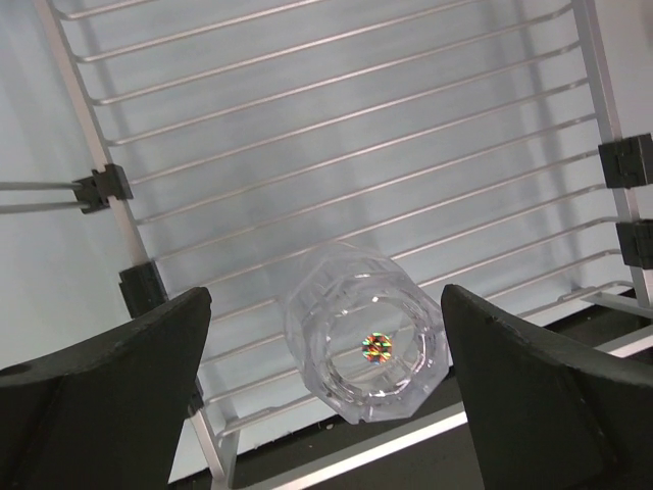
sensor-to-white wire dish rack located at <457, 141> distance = 30.4 cm
